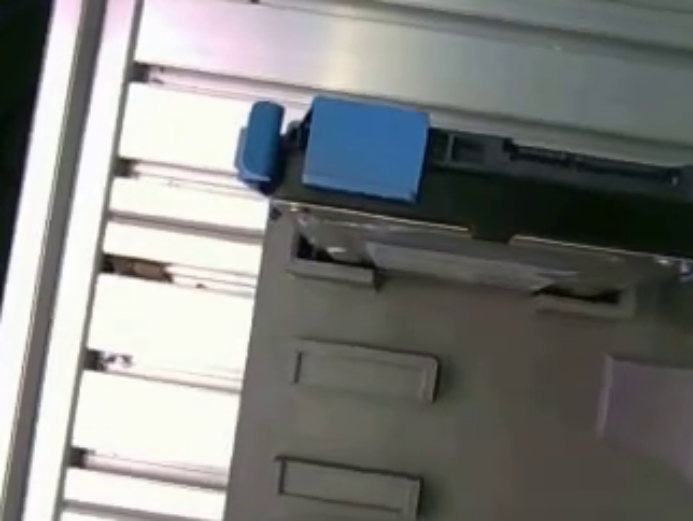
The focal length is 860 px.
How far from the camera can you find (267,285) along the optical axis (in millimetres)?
342

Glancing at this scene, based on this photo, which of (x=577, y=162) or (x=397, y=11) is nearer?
(x=577, y=162)

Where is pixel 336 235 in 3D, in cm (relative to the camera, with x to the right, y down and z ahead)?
(-0.2, -0.6, 23.0)

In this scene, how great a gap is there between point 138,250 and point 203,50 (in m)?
0.086

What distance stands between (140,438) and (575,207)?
8.87 inches

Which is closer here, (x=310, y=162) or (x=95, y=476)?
(x=310, y=162)

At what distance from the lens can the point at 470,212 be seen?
19.2cm

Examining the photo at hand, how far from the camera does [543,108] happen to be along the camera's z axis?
0.347 meters

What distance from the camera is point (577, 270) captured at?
0.740 ft

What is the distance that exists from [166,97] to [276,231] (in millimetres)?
73

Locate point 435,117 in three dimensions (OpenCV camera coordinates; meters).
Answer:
(0.037, -0.058, 0.351)

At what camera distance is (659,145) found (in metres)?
0.342

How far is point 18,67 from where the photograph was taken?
1233mm

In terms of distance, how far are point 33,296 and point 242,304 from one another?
8.5cm

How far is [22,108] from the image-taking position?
4.032ft

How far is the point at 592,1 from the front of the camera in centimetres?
34.9

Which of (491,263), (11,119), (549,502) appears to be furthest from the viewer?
(11,119)

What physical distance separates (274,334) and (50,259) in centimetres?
9.8

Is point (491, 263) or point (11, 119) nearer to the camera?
point (491, 263)

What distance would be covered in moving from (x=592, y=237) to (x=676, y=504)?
0.183 metres

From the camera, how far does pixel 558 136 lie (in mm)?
346

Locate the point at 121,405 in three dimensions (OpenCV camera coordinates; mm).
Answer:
(-90, 59, 352)

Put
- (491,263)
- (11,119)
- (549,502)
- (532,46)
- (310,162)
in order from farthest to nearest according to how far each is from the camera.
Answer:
(11,119), (532,46), (549,502), (491,263), (310,162)
